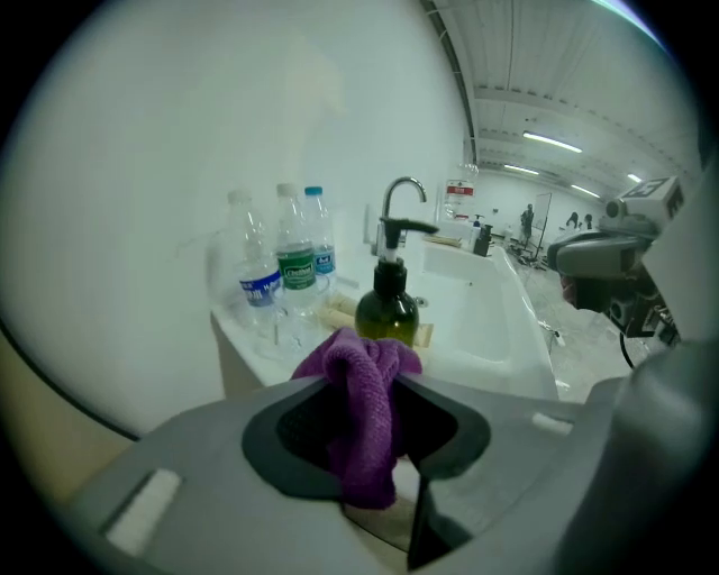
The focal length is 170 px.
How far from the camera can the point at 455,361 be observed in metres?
0.22

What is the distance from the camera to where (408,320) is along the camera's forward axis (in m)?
0.14

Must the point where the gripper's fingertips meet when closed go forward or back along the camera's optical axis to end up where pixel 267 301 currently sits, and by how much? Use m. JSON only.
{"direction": "forward", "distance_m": 0.113}

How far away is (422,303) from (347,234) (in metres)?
0.35

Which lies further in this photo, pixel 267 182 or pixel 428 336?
pixel 267 182

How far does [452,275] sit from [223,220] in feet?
2.75

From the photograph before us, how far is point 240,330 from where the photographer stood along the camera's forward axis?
0.750 feet

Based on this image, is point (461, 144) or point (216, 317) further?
point (461, 144)

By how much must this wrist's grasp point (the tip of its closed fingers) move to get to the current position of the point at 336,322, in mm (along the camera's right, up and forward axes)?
(-49, -5, 166)

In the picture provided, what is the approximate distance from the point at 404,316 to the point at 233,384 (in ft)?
1.35

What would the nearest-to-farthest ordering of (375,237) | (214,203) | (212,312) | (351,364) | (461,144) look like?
(351,364)
(214,203)
(212,312)
(375,237)
(461,144)

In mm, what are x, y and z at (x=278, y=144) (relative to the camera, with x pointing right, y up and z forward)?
(-158, 273, 246)

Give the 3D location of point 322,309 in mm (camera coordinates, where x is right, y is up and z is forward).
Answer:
(-70, -40, 306)

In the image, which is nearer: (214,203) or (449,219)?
(214,203)

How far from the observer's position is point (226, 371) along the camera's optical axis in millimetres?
281

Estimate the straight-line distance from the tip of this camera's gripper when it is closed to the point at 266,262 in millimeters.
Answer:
201

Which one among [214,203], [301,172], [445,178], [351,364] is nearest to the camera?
[351,364]

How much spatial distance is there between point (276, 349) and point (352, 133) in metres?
0.55

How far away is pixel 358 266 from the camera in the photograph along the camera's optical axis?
0.50m

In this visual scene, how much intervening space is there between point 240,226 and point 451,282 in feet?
2.48

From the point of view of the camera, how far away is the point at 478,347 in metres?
0.40

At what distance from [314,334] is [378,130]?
0.65 meters

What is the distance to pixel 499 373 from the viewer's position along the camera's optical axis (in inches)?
7.39

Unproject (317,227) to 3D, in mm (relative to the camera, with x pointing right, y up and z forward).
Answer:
(-81, 112, 298)

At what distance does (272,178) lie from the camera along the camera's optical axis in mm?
267

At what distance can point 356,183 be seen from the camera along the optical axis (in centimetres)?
46.1

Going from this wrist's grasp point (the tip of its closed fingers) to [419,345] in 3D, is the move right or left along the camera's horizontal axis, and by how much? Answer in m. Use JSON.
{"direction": "right", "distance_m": 0.078}
